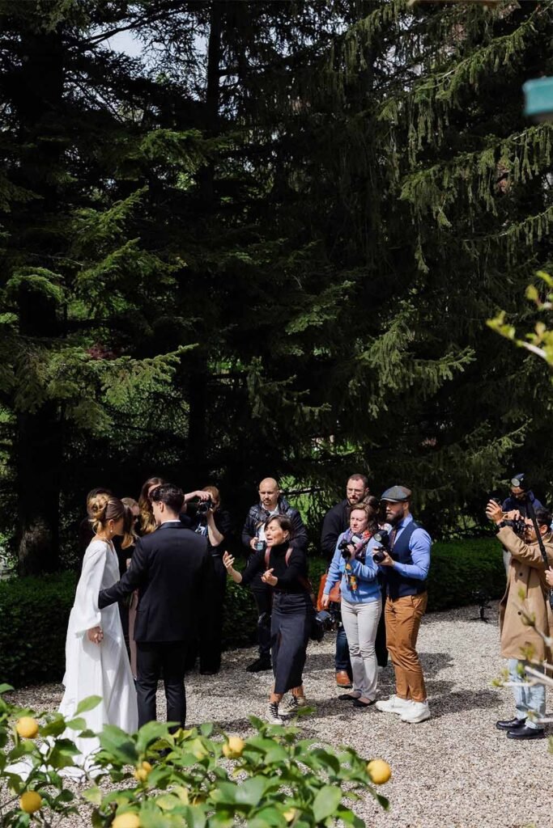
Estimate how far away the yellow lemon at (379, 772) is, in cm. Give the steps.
Edge pixels: (379, 759), (379, 785)
Real size ≈ 7.5 cm
Apparent size = 785 − 759 = 26 px
Focal length ≈ 1010 px
Depth = focal length × real size ÷ apparent size = 1010 × 7.5 ÷ 26 = 291.3 cm
